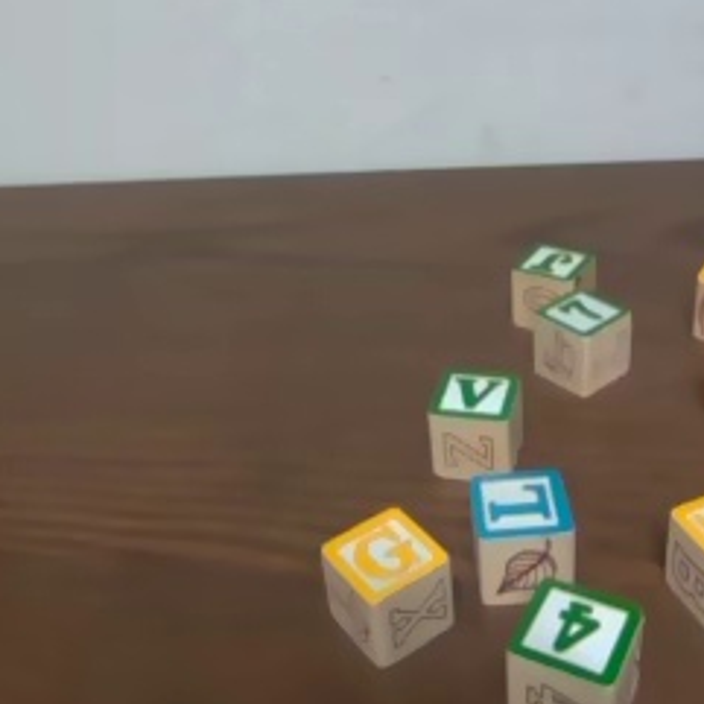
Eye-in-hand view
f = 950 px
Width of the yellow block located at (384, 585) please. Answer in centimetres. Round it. 4
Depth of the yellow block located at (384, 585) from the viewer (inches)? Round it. 11
